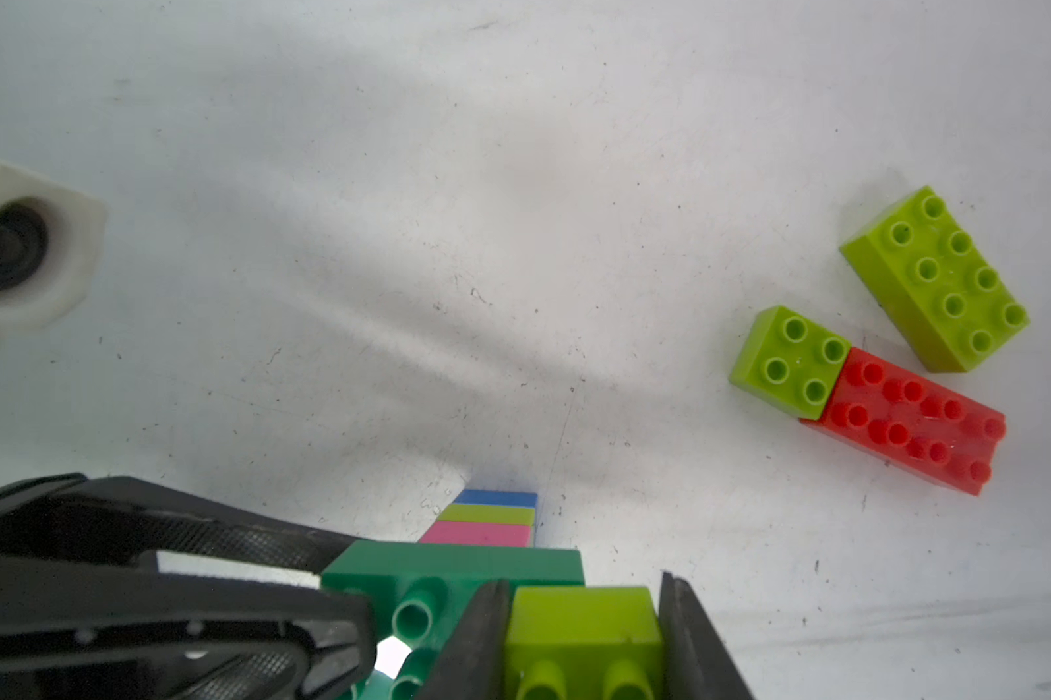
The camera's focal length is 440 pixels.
Query: If y grows downward from the top of the photo, does the lime rectangular brick near (939, 290) have a bigger y than the small lime brick near (583, 636)?
Result: no
Query: Which side of the small lime brick near (583, 636) would I tap, left or right as seen in the image, to move it farther from the red lego brick near (891, 413)?
Result: right
Query: In a top-to-bottom list of what's in the photo, would the lime rectangular brick near (939, 290) be placed ahead of the red lego brick near (891, 413)?
Result: yes
Query: If the image were spun half a turn in its own plane, would the lime rectangular brick near (939, 290) lie to the left or right of the small lime brick near (583, 636)?
Result: left
Query: If the lime rectangular brick near (939, 290) were moved to exactly where the small lime brick near (583, 636) is, would it look smaller in the photo?
Result: no
